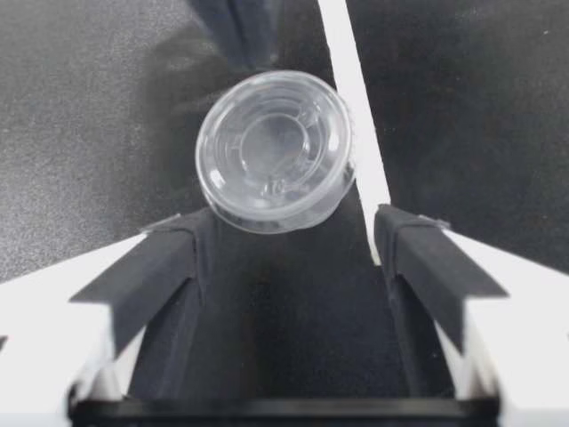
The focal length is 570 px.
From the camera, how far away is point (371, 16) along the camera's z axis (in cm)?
17.9

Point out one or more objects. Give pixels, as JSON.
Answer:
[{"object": "cup", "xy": [275, 146]}]

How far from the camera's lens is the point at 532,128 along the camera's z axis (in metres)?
0.153

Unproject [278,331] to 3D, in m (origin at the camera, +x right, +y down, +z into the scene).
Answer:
(-0.001, 0.030, 0.154)

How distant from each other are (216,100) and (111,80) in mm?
43

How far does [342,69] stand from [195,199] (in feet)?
0.198

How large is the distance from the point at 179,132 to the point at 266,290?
6.1cm

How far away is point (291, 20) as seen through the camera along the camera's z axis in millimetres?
186

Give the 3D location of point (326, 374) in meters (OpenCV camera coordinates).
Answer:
(0.012, 0.039, 0.146)

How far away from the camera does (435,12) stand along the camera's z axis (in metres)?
0.174

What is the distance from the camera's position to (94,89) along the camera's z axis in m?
0.199

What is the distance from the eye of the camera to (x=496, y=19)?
167mm

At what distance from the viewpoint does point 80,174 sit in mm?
187

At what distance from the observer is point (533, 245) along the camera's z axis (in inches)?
5.59

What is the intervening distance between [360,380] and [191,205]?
2.80 inches
